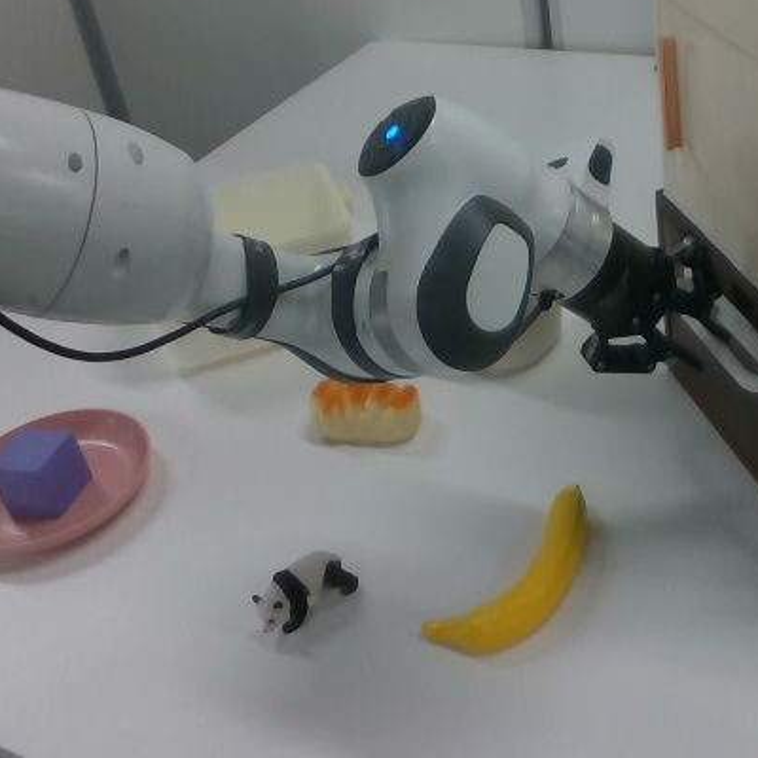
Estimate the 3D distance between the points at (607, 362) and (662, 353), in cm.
4.9
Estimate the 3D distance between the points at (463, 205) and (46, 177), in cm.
27.1
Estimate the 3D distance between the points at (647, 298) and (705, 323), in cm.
6.8
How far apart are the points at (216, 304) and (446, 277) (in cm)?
14.6
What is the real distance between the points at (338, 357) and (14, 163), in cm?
29.7
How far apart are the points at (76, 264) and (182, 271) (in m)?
0.056
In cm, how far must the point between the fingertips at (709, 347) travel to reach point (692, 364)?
2.4
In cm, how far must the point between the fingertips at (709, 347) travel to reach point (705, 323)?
4.0
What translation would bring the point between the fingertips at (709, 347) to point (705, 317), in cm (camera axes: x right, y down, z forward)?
-1.0, -2.6, -3.8
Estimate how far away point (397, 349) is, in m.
0.736
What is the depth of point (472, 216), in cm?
72.9
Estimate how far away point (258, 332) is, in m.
0.758
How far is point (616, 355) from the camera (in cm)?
92.3
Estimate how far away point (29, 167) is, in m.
0.531
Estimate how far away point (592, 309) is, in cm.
85.2
